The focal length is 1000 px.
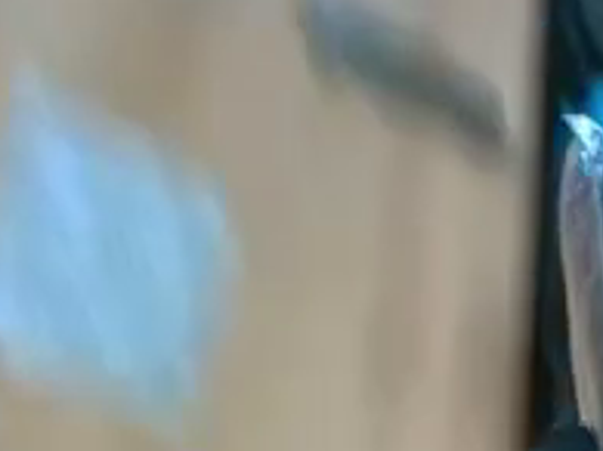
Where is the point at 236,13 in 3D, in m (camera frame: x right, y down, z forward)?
(-0.024, -0.088, 0.442)

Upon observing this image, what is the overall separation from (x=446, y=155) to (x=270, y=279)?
0.438 ft

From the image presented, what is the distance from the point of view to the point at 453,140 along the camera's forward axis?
1.634 ft

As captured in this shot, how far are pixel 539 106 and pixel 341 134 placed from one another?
0.155 m

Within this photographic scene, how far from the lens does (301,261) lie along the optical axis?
1.360ft

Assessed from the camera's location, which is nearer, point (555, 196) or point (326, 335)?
point (326, 335)

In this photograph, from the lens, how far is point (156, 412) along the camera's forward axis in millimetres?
353

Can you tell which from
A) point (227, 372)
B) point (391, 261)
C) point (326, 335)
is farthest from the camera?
point (391, 261)

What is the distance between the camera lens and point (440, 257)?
46.2cm

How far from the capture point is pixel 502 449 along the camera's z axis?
443 mm

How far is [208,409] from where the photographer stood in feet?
1.198

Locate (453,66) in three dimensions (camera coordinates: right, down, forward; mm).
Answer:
(79, -82, 519)

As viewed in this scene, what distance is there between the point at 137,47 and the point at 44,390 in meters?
0.140

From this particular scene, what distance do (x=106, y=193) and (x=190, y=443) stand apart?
9.3cm

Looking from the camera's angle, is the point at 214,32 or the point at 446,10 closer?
the point at 214,32

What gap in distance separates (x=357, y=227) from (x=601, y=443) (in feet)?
1.137

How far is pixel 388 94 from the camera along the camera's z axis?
0.481 metres

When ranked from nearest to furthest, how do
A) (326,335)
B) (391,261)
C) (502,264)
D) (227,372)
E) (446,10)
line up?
(227,372)
(326,335)
(391,261)
(502,264)
(446,10)

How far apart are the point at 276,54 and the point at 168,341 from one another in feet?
0.478

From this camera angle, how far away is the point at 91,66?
0.391 metres

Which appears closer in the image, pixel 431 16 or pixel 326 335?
pixel 326 335

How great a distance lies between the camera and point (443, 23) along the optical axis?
526mm

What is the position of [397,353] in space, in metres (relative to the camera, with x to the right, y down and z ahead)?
(0.042, 0.055, 0.426)
